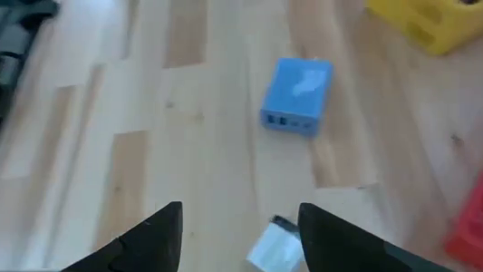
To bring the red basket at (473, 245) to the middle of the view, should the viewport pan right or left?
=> right
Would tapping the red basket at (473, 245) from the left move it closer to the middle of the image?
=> no
